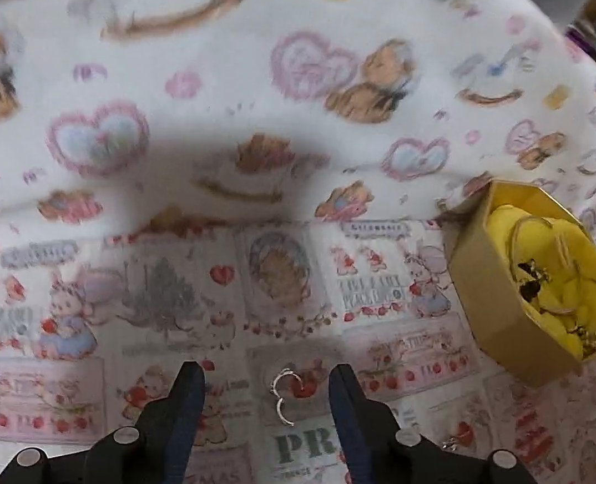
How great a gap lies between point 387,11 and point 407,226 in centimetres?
12.4

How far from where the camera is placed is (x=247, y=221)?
0.16m

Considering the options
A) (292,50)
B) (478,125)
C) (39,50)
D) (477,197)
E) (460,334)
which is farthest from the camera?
(477,197)

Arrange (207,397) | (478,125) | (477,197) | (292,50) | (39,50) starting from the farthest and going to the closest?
1. (477,197)
2. (478,125)
3. (207,397)
4. (292,50)
5. (39,50)

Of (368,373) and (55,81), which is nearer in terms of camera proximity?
(55,81)

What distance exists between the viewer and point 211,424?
108 mm

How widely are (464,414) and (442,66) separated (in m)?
0.15

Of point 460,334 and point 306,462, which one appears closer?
point 306,462

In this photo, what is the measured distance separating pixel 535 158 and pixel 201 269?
201 mm

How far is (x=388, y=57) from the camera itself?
100 mm

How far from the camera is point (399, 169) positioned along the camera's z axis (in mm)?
152

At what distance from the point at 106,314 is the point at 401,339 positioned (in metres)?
0.13

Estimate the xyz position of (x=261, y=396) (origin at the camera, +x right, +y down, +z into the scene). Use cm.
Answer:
(-1.3, 5.8, 11.9)

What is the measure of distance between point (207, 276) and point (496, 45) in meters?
0.15

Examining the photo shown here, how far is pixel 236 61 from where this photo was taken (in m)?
0.09

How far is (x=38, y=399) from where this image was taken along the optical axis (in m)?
0.09

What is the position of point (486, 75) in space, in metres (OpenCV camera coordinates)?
(0.078, -0.070, 0.113)

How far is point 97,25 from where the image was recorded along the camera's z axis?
6.6 cm

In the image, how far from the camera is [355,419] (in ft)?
0.27

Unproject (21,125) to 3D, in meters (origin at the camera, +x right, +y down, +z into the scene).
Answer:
(-0.086, -0.041, 0.078)

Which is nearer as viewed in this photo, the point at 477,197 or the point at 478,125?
the point at 478,125

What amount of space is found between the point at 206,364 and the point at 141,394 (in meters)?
0.03

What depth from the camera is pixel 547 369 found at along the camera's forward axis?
133mm
